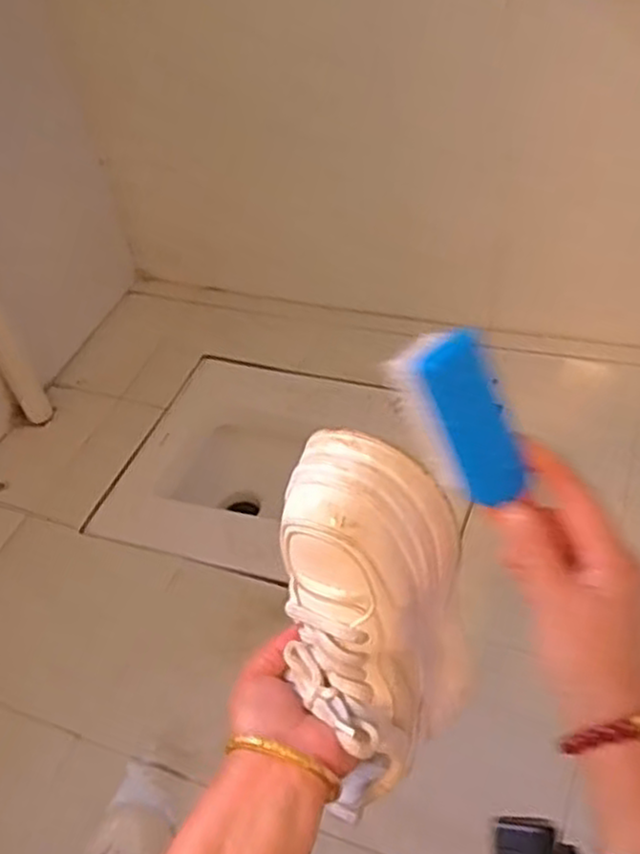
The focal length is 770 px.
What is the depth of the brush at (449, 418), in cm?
36.2
